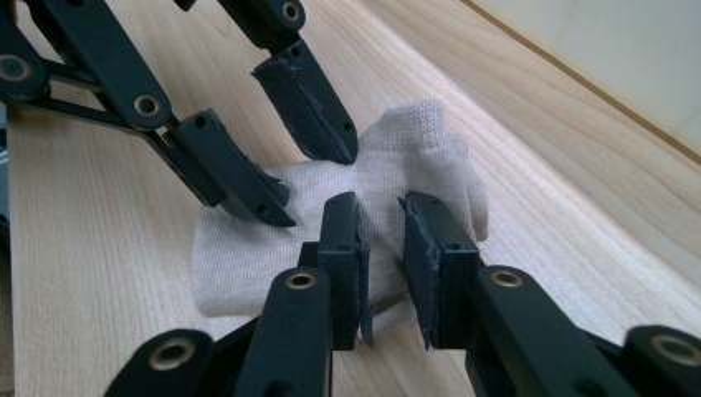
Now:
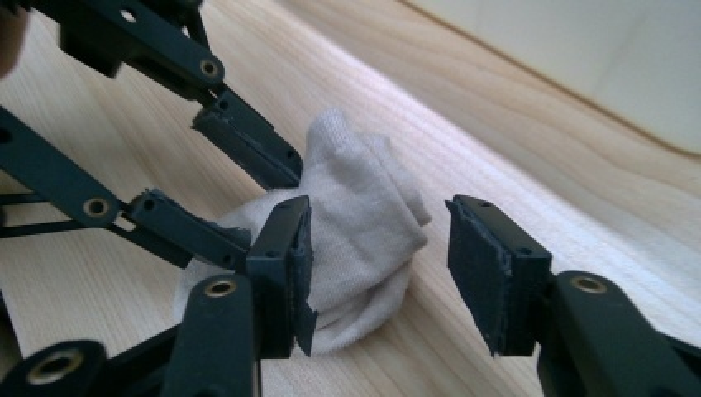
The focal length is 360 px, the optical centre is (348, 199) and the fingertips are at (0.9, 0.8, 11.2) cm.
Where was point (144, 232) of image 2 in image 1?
[184, 153]
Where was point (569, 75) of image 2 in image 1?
[653, 105]
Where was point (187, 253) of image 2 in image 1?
[221, 191]
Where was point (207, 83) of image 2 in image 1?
[285, 27]
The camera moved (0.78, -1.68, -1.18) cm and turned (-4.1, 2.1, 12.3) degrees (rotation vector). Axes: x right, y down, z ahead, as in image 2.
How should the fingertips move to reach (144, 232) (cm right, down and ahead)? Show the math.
Match in image 1: (184, 153)
Lens distortion: small
Without the rotation = (184, 153) rotated by (4.1, -2.1, -12.3) degrees = (157, 164)
Shift in y = 164 − 232 = -68 px
Pixels from centre = 164 − 199 = -35 px
Depth = (focal length × move down − pixels from centre × move ahead) ÷ shift = (360 × (-1.68) − (-35) × (-1.18)) ÷ (-68) = (-604.8 − 41.3) ÷ (-68) = -646.1 ÷ (-68) = 9.5 cm
Right of the camera = (x − centre x) × depth ÷ focal length = (144 − 348) × 9.5 ÷ 360 = -5.4 cm
Down from the camera = (y − centre y) × depth ÷ focal length = (232 − 199) × 9.5 ÷ 360 = 0.9 cm
Offset = (right, down, depth) − fingertips = (-5.4, 0.9, 9.5) − (0.9, 0.8, 11.2) = (-6.3, 0.1, -1.7) cm
Between the fingers? no
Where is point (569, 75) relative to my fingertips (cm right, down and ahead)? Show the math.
Match in image 1: (653, 105)
Lens distortion: small
Without the rotation = (653, 105) rotated by (4.1, -2.1, -12.3) degrees = (610, 18)
Shift in y = 18 − 75 = -57 px
Pixels from centre = 18 − 199 = -181 px
Depth = (focal length × move down − pixels from centre × move ahead) ÷ shift = (360 × (-1.68) − (-181) × (-1.18)) ÷ (-57) = (-604.8 − 213.58) ÷ (-57) = -818.38 ÷ (-57) = 14.4 cm
Right of the camera = (x − centre x) × depth ÷ focal length = (569 − 348) × 14.4 ÷ 360 = 8.8 cm
Down from the camera = (y − centre y) × depth ÷ focal length = (75 − 199) × 14.4 ÷ 360 = -5.0 cm
Offset = (right, down, depth) − fingertips = (8.8, -5.0, 14.4) − (0.9, 0.8, 11.2) = (7.9, -5.8, 3.2) cm
Between the fingers? no
